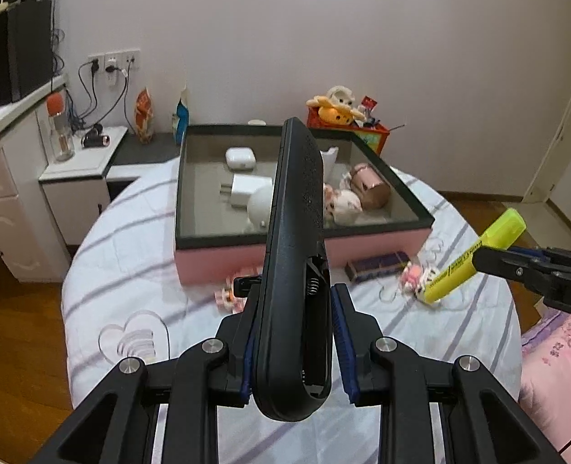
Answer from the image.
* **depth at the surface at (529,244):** 173.5 cm.
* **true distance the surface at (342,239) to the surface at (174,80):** 111.2 cm.
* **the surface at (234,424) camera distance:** 16.6 cm.
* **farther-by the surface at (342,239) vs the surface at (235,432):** 10.6 cm.
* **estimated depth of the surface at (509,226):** 14.7 cm.
